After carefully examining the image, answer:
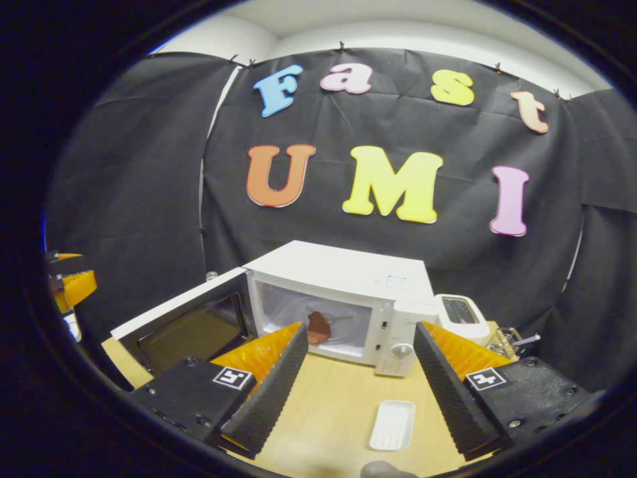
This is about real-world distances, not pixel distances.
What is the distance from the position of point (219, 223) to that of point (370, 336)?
0.930 m

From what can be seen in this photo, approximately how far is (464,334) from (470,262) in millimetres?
449

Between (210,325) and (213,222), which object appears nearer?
(210,325)

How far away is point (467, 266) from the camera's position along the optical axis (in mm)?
674

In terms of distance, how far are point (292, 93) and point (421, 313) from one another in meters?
1.116

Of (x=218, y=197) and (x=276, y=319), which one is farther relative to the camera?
(x=218, y=197)

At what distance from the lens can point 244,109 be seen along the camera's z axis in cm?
87.6

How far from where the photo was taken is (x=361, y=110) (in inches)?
29.28

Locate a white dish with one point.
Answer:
[393, 425]

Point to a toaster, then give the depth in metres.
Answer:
(460, 312), 0.438 metres

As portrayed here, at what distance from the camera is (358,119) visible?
2.480 ft

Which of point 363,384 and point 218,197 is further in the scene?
point 218,197

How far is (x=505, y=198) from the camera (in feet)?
1.885

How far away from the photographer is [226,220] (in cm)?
98.3

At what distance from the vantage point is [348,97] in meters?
0.746

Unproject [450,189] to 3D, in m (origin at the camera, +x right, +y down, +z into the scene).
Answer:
(0.498, -0.223, 0.681)

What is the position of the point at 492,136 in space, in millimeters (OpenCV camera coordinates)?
(691, -506, 564)

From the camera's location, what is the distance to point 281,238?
3.003ft

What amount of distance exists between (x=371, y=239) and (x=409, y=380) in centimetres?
58.5
